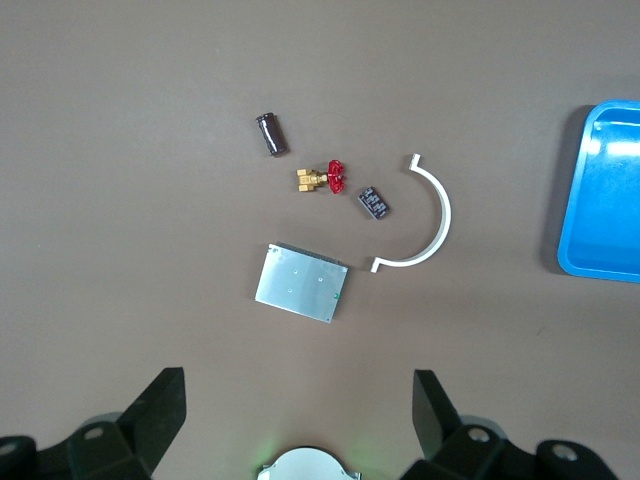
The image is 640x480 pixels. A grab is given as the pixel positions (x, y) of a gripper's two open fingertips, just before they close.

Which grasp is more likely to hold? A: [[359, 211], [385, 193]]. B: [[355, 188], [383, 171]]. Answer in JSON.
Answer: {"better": "A", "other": "slips"}

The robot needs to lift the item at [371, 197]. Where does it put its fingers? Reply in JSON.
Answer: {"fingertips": [[360, 212], [384, 193]]}

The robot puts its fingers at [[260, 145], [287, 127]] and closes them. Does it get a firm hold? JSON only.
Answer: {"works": true}

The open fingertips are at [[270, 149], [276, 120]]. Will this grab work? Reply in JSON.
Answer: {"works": false, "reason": "too_narrow"}

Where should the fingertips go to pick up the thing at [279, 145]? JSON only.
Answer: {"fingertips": [[260, 140], [287, 129]]}

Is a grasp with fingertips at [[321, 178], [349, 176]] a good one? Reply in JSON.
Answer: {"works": true}

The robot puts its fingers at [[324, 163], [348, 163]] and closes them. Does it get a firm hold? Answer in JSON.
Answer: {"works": true}

